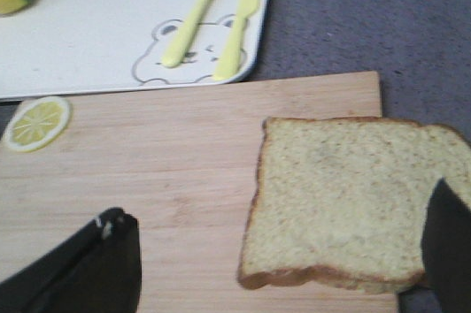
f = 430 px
Is the plate at (96, 34) less than 340 mm away from the gripper tips or not?
No
You're trying to reach the bread. Move left or right? Reply in plain English.
That's right.
What is the depth value of the bread? Reply in plain English.
That's 278 mm.
